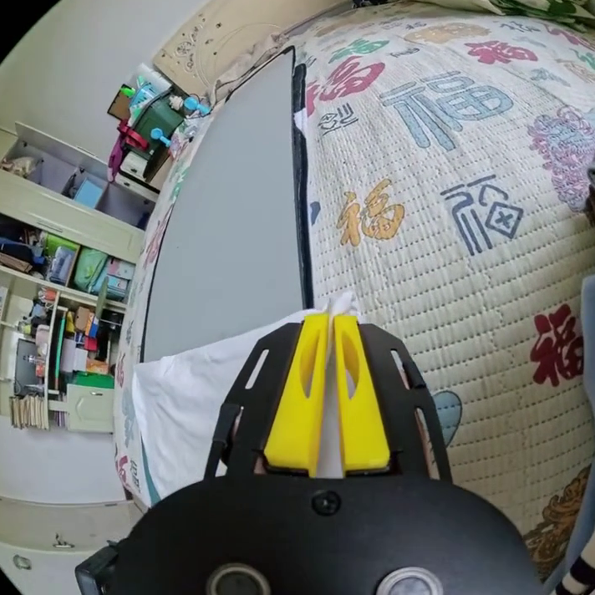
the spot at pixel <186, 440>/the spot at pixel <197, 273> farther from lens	The spot at pixel <197, 273>
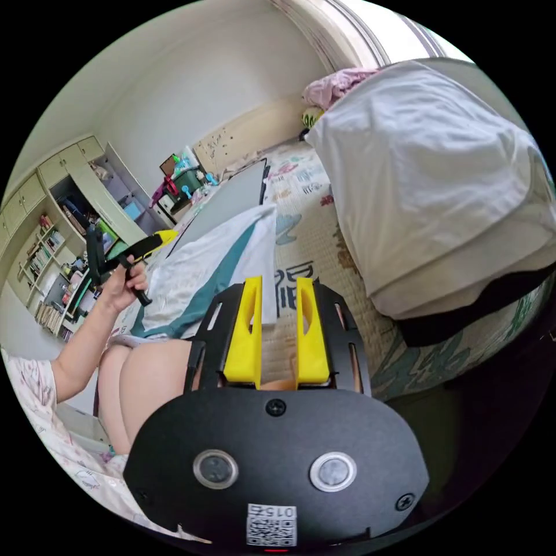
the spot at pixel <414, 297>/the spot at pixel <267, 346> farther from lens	The spot at pixel <267, 346>
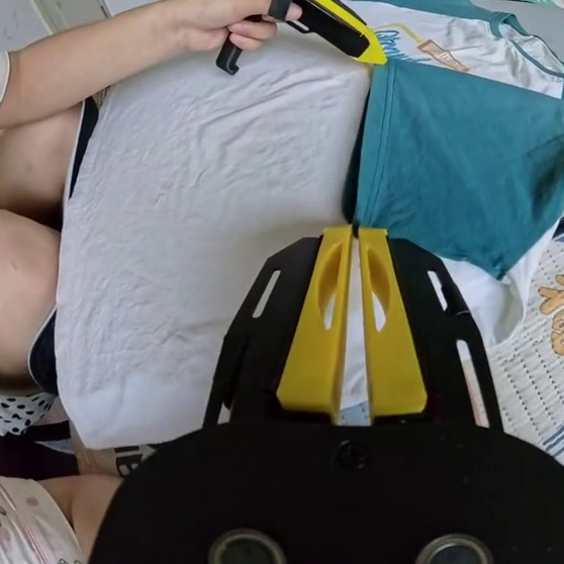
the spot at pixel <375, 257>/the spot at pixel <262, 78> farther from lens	The spot at pixel <262, 78>
